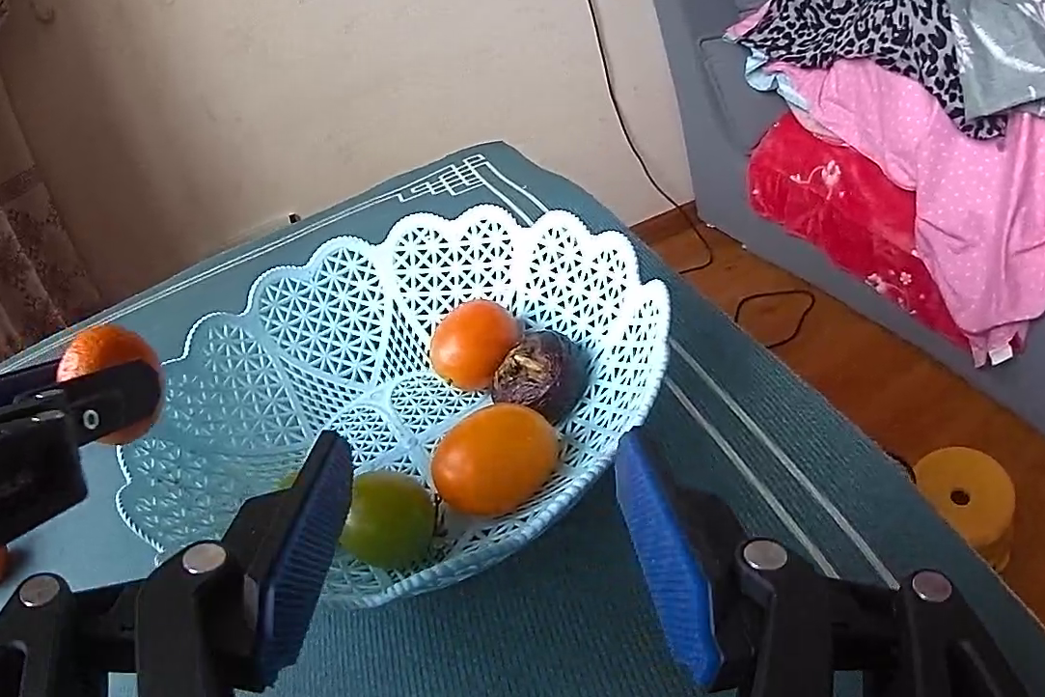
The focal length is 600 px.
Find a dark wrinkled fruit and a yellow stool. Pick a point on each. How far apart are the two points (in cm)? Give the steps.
Dark wrinkled fruit: at (540, 376), depth ≈ 21.8 cm
Yellow stool: at (959, 481), depth ≈ 65.5 cm
Gap in the image plane ≈ 75.0 cm
Depth gap = 65.5 - 21.8 = 43.7 cm
Distance = sqrt(gap in the image plane^2 + depth gap^2) = sqrt(75.0^2 + 43.7^2) = 86.8 cm
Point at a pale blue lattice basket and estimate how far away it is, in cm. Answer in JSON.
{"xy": [326, 346], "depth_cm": 29.4}
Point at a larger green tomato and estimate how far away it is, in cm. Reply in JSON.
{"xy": [391, 520], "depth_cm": 17.5}
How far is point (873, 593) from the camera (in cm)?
6.5
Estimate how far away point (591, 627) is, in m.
0.16
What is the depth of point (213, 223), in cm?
141.7
